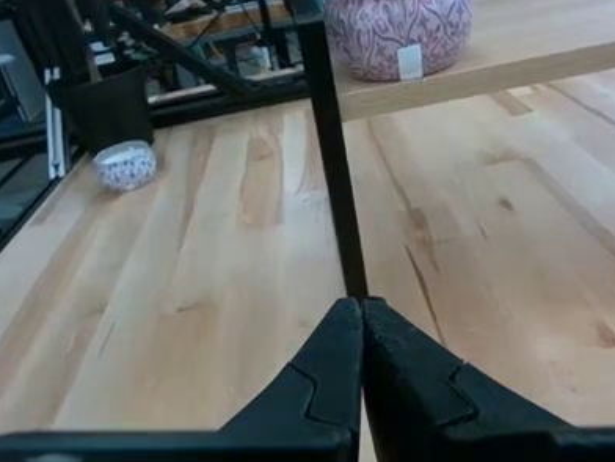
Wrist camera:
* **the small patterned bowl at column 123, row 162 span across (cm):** 6.2
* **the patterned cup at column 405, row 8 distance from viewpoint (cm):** 19.1
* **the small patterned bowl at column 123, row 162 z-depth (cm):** 54.0
